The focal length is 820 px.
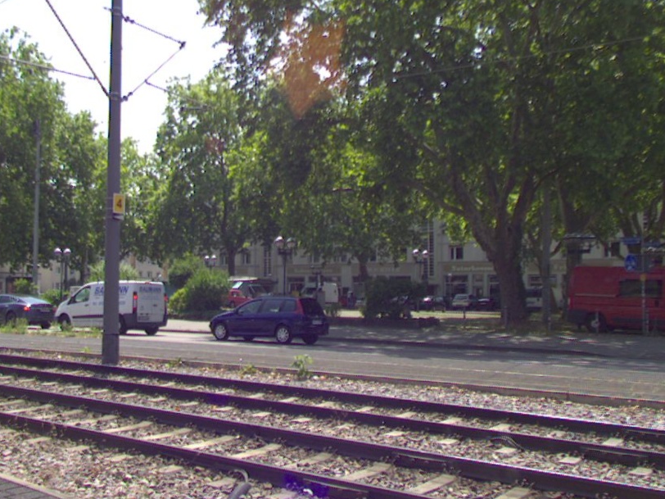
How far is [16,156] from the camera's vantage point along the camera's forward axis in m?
64.8

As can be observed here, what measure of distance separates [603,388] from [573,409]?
1.29 m

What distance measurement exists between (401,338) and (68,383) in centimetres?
1658

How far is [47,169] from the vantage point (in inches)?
2476

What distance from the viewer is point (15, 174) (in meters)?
63.6

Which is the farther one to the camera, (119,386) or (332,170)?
(332,170)

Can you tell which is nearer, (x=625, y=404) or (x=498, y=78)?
(x=625, y=404)

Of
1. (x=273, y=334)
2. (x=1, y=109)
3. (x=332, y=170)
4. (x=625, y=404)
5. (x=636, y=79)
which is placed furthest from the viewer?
(x=1, y=109)

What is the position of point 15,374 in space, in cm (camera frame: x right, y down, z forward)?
(-556, 215, 1370)

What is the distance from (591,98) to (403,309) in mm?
10706

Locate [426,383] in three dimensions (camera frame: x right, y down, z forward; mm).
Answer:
(1439, 2078, 13444)

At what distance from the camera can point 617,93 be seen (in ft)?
90.1

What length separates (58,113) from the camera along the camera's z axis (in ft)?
233

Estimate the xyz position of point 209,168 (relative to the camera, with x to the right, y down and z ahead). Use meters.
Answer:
(-11.32, -7.21, 73.61)

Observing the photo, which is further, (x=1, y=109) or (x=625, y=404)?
(x=1, y=109)

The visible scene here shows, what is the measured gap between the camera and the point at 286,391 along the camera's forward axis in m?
12.4

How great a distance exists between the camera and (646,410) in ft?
37.6

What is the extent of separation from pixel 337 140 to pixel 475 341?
1204 cm

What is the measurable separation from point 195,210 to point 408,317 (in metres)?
45.1

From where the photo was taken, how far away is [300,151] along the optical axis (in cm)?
3422

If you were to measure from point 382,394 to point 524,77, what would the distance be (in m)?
21.4

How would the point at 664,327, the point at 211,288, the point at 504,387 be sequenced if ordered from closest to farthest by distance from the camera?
the point at 504,387 → the point at 664,327 → the point at 211,288

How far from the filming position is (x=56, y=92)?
195 ft
